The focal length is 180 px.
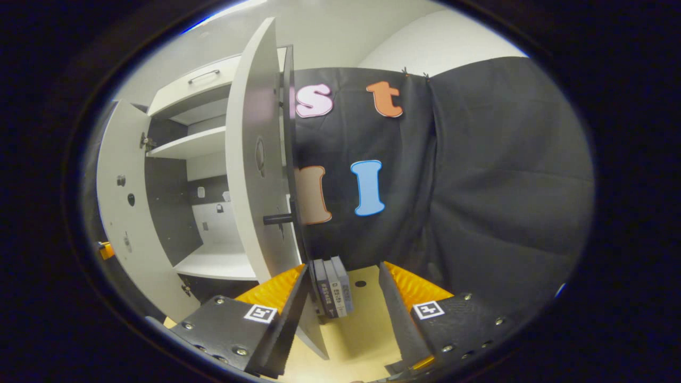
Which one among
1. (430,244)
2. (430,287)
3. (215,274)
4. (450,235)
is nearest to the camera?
(430,287)

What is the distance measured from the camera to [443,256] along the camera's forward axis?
51.7cm

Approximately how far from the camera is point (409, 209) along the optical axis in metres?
0.593

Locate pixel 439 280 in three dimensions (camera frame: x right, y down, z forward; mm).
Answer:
(394, 384, 525)

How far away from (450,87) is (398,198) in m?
0.580

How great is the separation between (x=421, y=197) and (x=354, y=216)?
10.44 inches

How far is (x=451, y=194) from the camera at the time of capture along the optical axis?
1.641ft

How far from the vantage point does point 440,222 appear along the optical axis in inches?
21.43

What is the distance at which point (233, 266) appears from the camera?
330 mm

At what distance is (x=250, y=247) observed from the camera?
97 mm

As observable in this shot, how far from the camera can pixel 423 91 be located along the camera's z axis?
55.1 cm

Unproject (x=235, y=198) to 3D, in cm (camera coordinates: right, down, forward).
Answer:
(-6.4, 0.2, 8.9)

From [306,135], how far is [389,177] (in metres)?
0.330

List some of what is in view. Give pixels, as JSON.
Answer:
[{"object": "tan floor", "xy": [367, 330]}]

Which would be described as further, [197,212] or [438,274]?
[438,274]

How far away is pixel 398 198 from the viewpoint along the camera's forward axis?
0.583 m

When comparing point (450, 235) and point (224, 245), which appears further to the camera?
point (450, 235)

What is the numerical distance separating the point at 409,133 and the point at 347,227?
45.4cm
